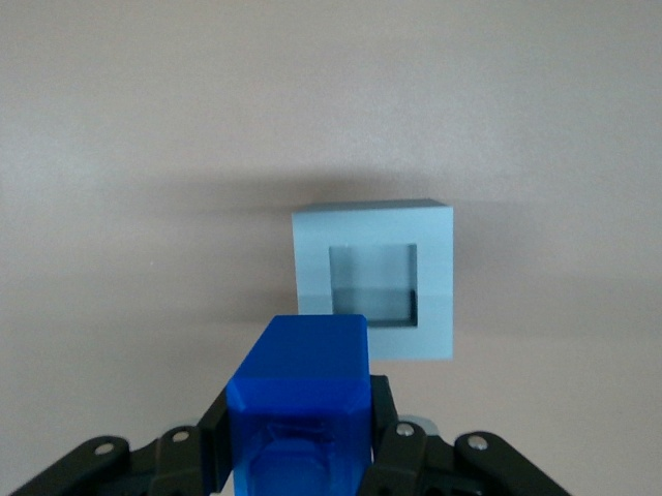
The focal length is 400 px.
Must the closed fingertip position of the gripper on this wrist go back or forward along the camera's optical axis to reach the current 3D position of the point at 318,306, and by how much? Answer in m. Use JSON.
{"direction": "forward", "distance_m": 0.085}

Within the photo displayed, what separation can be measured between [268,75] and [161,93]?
8.3cm

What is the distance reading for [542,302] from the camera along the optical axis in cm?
30.7

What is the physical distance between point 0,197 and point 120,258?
0.359 feet

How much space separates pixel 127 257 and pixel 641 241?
1.312 feet

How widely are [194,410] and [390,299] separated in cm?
21.4

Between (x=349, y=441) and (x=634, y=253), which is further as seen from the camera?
(x=634, y=253)

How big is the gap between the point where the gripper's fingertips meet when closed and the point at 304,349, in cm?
1.4

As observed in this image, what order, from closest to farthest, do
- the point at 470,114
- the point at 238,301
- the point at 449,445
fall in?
the point at 449,445 < the point at 470,114 < the point at 238,301

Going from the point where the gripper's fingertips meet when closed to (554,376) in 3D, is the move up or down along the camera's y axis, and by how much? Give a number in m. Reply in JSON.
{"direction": "down", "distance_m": 0.049}

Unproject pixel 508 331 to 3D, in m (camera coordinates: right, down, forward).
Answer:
(0.136, 0.065, 0.313)

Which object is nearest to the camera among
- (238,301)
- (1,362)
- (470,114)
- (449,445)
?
(449,445)

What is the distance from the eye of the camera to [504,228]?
0.984 feet

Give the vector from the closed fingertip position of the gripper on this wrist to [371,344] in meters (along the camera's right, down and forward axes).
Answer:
(0.032, 0.005, 0.085)

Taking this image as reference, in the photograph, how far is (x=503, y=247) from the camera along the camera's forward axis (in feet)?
0.992

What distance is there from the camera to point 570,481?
1.082 ft

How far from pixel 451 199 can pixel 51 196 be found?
31.8cm

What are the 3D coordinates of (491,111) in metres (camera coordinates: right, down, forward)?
(0.113, -0.100, 0.287)

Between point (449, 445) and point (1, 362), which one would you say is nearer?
point (449, 445)

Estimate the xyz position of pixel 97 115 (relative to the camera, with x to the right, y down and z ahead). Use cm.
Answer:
(-18.4, -10.4, 30.6)

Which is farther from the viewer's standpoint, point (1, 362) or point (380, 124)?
point (1, 362)

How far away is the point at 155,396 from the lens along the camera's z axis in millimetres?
343

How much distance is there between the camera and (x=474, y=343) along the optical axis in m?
0.316

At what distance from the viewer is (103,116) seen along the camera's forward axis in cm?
30.6

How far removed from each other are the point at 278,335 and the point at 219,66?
0.219 m

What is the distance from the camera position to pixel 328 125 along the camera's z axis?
11.65 inches

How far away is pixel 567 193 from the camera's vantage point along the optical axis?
293mm
